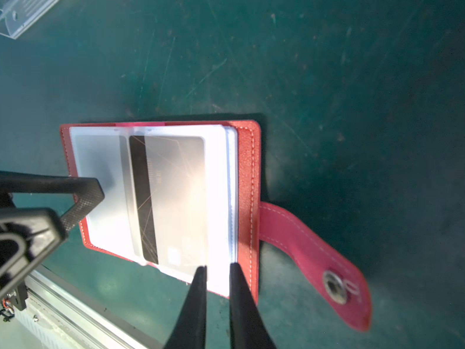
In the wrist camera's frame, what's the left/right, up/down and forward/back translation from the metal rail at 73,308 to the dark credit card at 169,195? 14.1 centimetres to the right, 14.4 centimetres up, 11.9 centimetres back
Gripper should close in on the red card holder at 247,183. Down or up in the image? up
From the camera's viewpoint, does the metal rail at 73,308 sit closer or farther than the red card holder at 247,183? farther
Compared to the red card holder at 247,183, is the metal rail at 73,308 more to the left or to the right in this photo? left
